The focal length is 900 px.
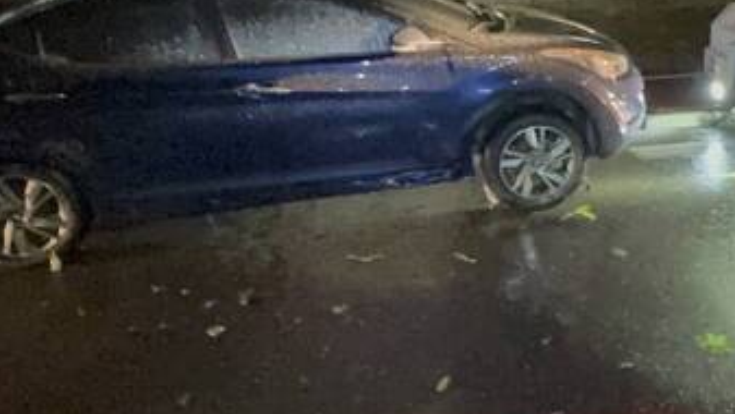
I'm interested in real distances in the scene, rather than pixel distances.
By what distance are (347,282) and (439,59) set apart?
1.45 meters

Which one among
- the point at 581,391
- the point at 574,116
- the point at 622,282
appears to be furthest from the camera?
the point at 574,116

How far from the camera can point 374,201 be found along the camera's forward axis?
642 cm

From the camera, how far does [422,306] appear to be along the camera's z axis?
15.8 ft

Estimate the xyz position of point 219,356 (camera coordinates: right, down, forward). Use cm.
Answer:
(-67, 70, 456)

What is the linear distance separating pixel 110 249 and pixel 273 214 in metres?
1.03

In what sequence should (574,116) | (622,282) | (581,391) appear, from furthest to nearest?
(574,116) > (622,282) > (581,391)

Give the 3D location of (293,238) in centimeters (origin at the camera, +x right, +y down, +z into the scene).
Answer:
(-44, 19, 590)

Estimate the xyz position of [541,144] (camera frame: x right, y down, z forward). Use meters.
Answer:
(1.13, -0.40, 5.71)

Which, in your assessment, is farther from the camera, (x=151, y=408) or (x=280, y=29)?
(x=280, y=29)

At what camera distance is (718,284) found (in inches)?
183

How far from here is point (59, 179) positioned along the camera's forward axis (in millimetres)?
5535

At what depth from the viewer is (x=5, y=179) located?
18.3 feet

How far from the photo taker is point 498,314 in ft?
15.2

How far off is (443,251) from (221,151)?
1430 mm

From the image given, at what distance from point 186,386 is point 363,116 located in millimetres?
1939

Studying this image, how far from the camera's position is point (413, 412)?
3896 mm

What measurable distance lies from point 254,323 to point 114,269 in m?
1.23

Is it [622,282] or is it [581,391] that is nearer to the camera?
[581,391]

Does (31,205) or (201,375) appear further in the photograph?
(31,205)

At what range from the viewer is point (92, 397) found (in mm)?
4340

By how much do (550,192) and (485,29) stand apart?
1.15 metres

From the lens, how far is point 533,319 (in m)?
4.53
